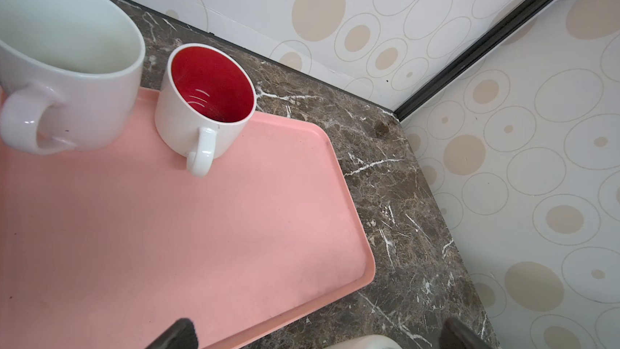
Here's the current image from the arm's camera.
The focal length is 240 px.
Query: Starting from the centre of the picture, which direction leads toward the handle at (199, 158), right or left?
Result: left
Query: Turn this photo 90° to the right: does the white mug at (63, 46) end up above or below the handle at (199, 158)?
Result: above
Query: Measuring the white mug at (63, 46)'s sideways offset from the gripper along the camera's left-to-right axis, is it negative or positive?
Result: negative
